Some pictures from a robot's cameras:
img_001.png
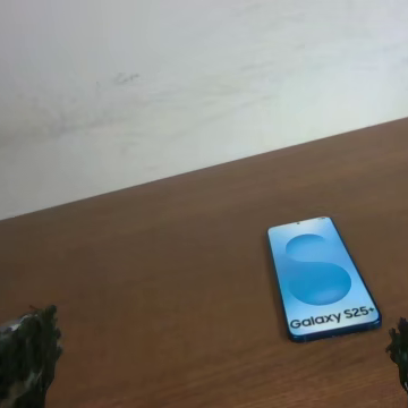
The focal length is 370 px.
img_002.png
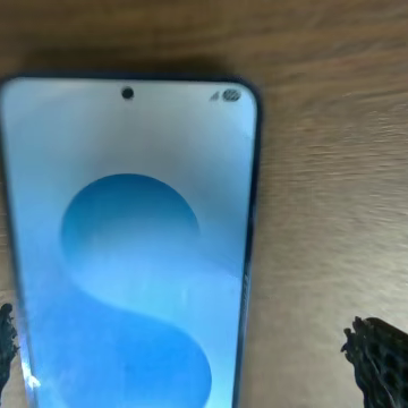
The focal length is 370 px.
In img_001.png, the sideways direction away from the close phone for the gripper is left.
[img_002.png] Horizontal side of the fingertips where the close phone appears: left
